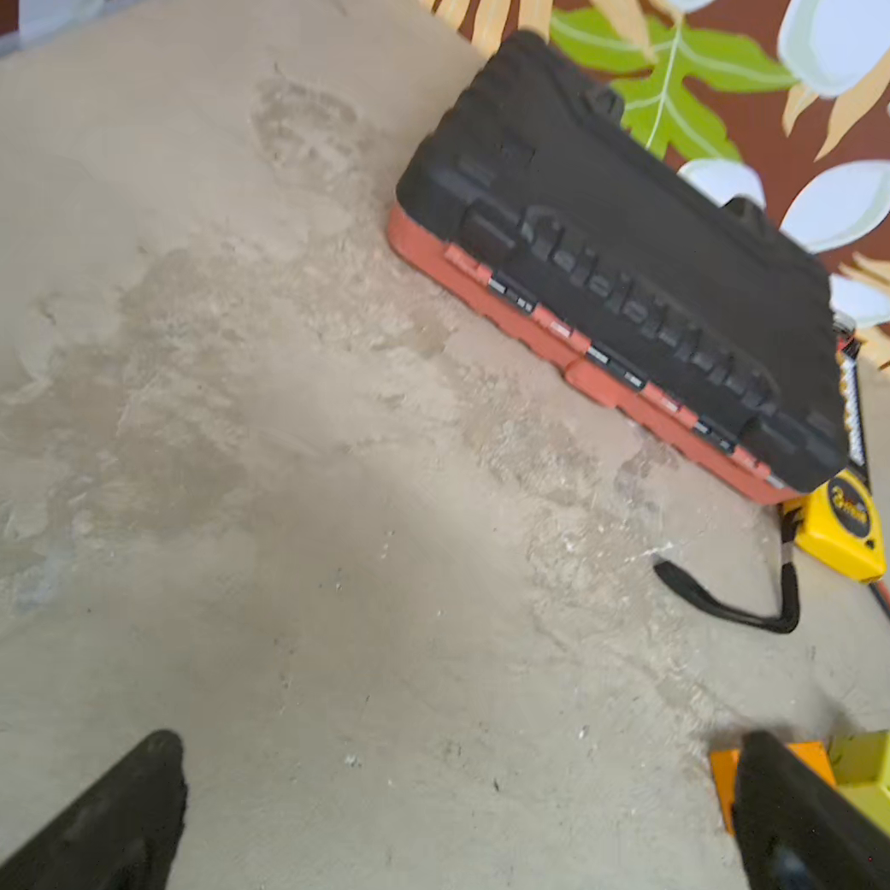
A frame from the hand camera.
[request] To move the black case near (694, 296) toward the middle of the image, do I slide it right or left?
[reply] left
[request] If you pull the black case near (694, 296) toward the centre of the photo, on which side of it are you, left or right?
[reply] left
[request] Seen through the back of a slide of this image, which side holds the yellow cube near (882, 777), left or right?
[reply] left
